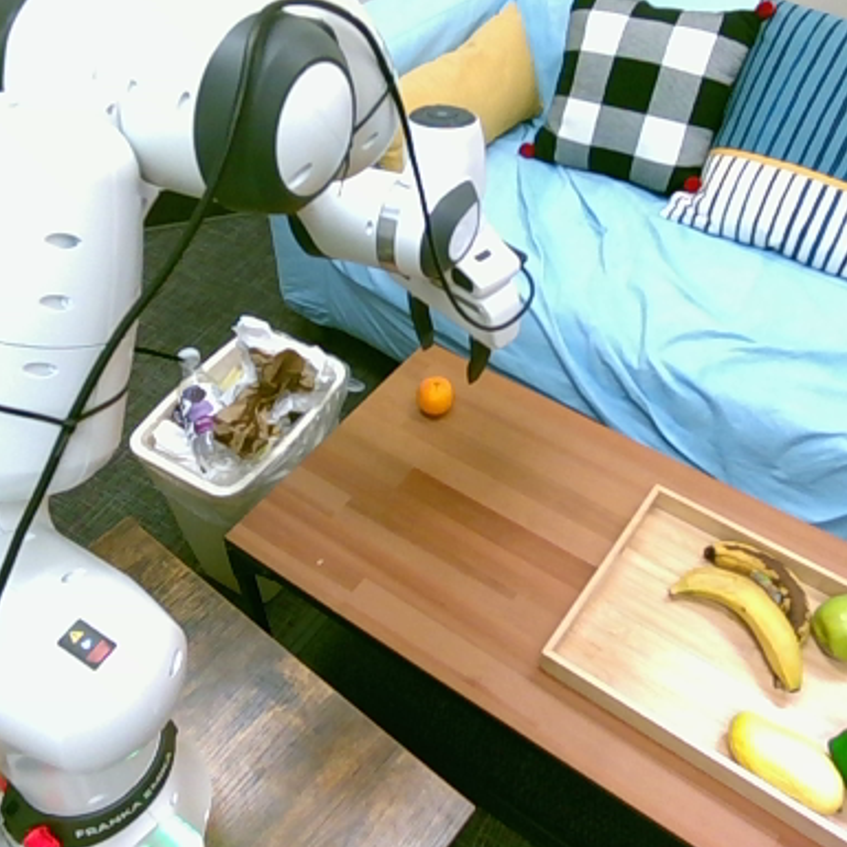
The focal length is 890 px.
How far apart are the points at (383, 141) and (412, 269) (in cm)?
23.5
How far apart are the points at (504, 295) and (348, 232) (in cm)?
20.3
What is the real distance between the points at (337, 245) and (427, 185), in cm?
10.7
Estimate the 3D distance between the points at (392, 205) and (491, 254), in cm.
16.0
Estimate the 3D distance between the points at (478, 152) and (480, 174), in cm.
2.6
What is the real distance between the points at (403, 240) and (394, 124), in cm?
21.2
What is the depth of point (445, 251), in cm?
85.2
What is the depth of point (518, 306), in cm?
99.3
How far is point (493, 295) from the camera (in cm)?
96.9
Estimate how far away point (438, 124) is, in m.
0.864
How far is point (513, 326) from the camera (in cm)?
100.5
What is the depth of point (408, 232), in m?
0.842
